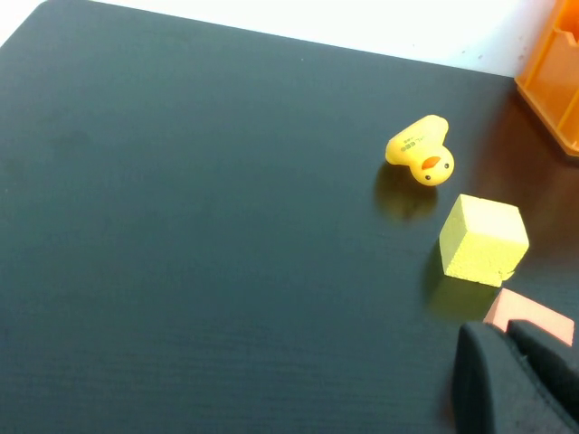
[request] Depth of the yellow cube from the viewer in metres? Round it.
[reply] around 0.31 m
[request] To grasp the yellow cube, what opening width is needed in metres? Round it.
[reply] around 0.05 m
